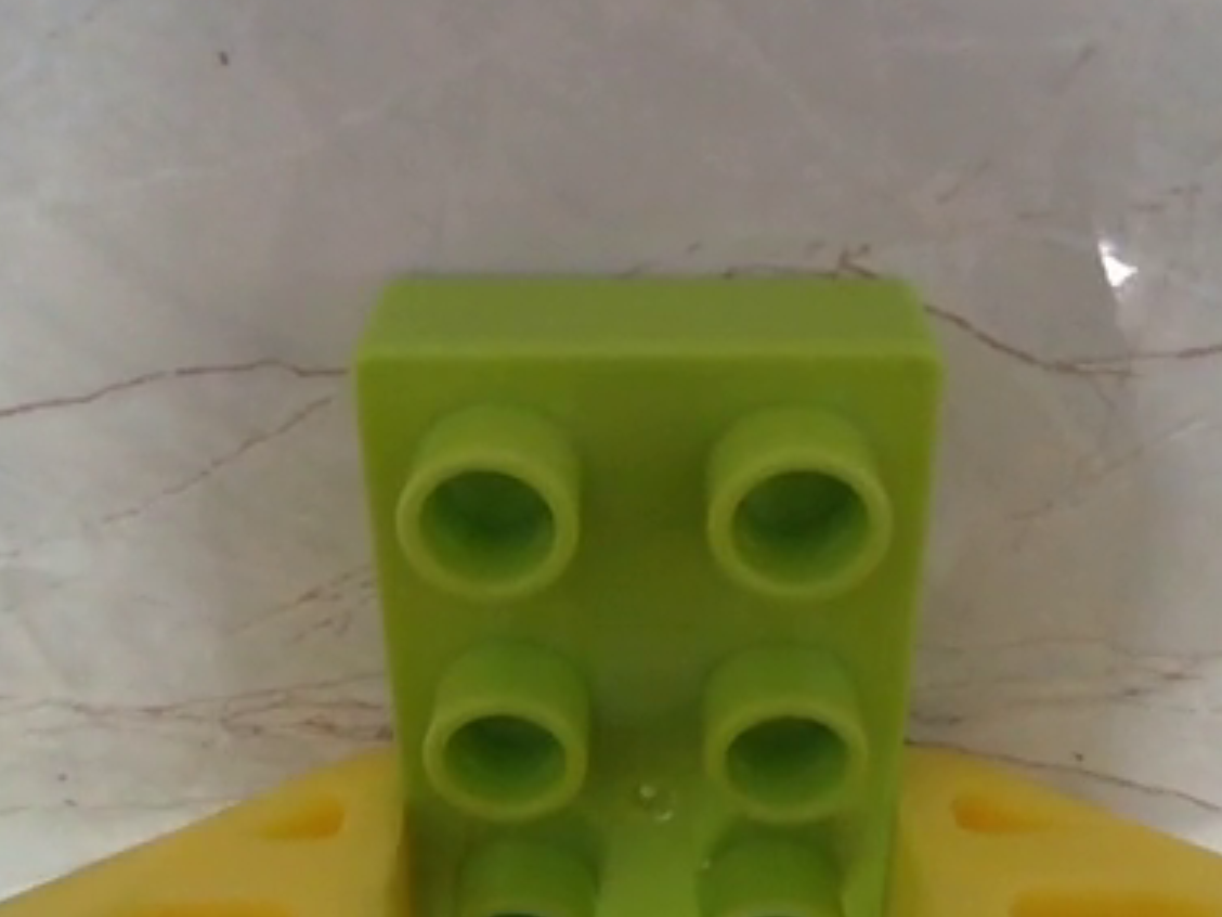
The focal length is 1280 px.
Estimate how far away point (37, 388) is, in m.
0.080
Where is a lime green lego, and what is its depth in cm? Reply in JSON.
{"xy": [648, 492], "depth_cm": 7.1}
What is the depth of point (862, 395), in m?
0.068
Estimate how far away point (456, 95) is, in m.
0.071
